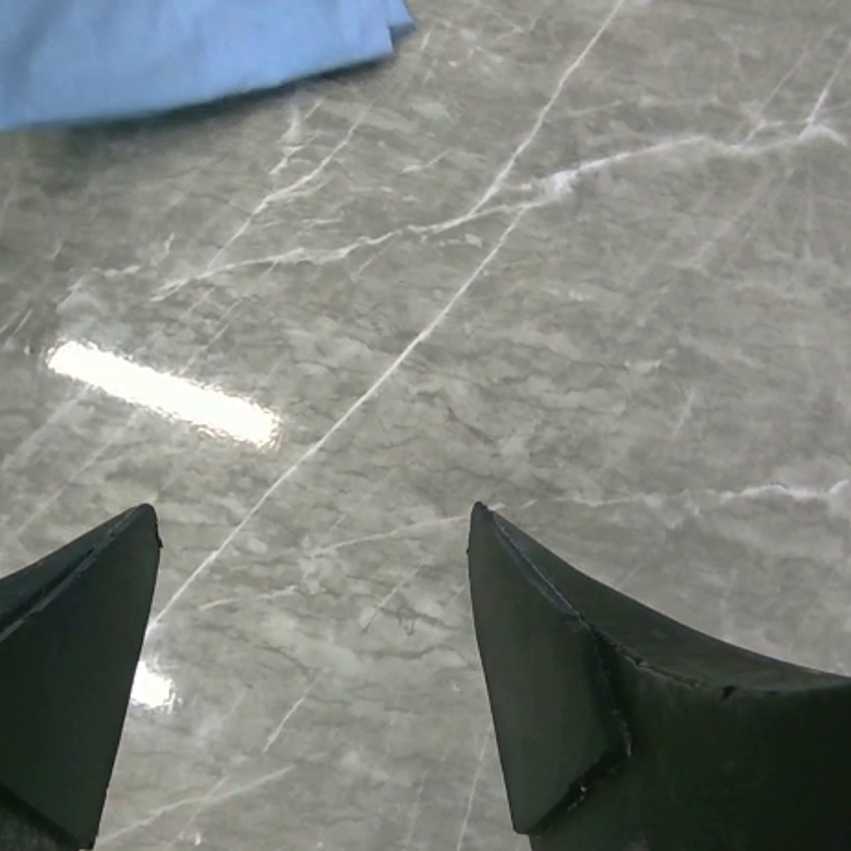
> Moving forward 0.4 m along where it's aimed, does the hand stay short of the blue cloth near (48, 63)? (yes/no)
No.
> how far left-right is the blue cloth relative to the hand
(in metres)
Looks like 0.13 m to the left.
